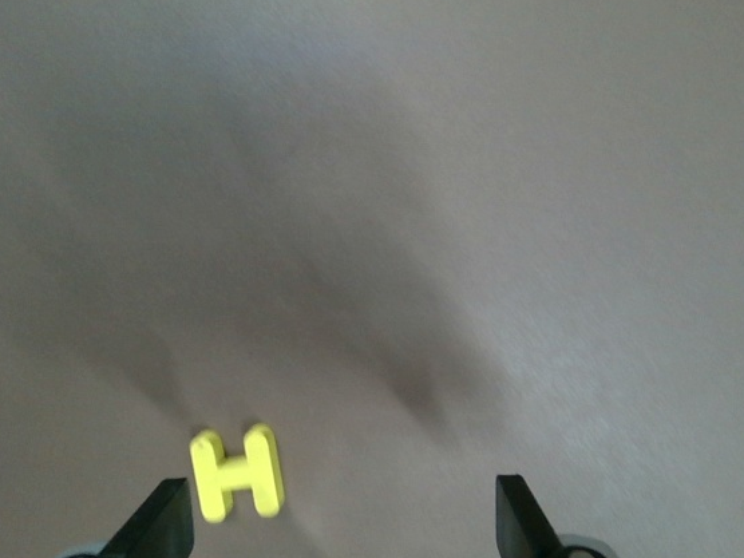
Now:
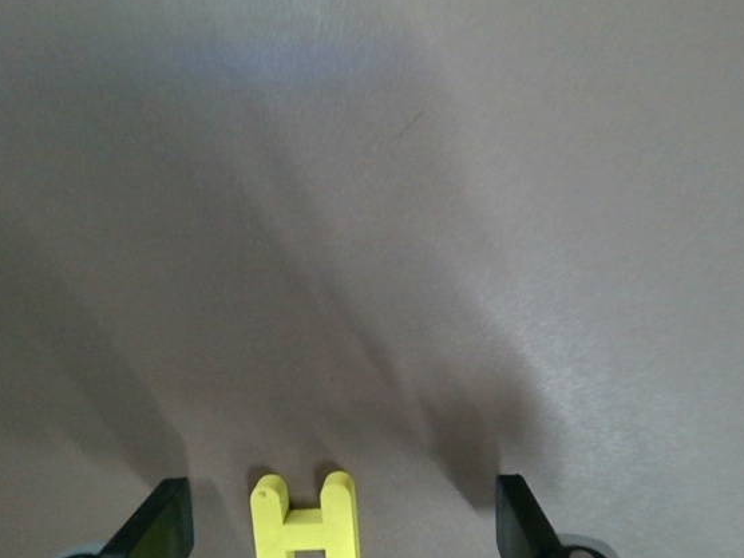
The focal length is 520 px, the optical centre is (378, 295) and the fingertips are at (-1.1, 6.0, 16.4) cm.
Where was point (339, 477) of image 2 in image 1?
[259, 430]
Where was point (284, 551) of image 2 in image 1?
[220, 490]
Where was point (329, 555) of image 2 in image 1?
[256, 493]
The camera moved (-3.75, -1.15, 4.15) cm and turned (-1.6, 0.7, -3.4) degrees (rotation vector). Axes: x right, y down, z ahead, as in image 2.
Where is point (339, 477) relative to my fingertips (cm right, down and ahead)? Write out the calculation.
Match in image 1: (259, 430)
Lens distortion: small
With the camera's turn undone = (259, 430) rotated by (1.6, -0.7, 3.4) degrees = (246, 408)
Disparity in x = 246 - 339 = -93 px
Pixels from centre = 246 - 378 = -132 px
Depth = (focal length · move right - pixels from centre · move ahead) / disparity = (520 · (-3.75) - (-132) · 4.15) / (-93) = (-1950 - (-547.8)) / (-93) = -1402.2 / (-93) = 15.1 cm
Right of the camera = (x - centre x) · depth / focal length = (339 - 378) · 15.1 / 520 = -1.1 cm
Down from the camera = (y - centre y) · depth / focal length = (477 - 295) · 15.1 / 520 = 5.3 cm
From the fingertips = (right, down, depth) - fingertips = (-1.1, 5.3, 15.1) - (-1.1, 6.0, 16.4) = (0.0, -0.7, -1.3) cm
Between the fingers? yes
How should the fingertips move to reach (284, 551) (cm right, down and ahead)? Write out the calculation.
Match in image 1: (220, 490)
Lens distortion: small
With the camera's turn undone = (220, 490) rotated by (1.6, -0.7, 3.4) degrees = (204, 465)
Disparity in y = 465 - 551 = -86 px
Pixels from centre = 465 - 295 = 170 px
Depth = (focal length · move down - pixels from centre · move ahead) / disparity = (520 · (-1.15) - 170 · 4.15) / (-86) = (-598 - 705.5) / (-86) = -1303.5 / (-86) = 15.2 cm
Right of the camera = (x - centre x) · depth / focal length = (284 - 378) · 15.2 / 520 = -2.7 cm
Down from the camera = (y - centre y) · depth / focal length = (551 - 295) · 15.2 / 520 = 7.5 cm
From the fingertips = (right, down, depth) - fingertips = (-2.7, 7.5, 15.2) - (-1.1, 6.0, 16.4) = (-1.6, 1.5, -1.2) cm
Between the fingers? maybe
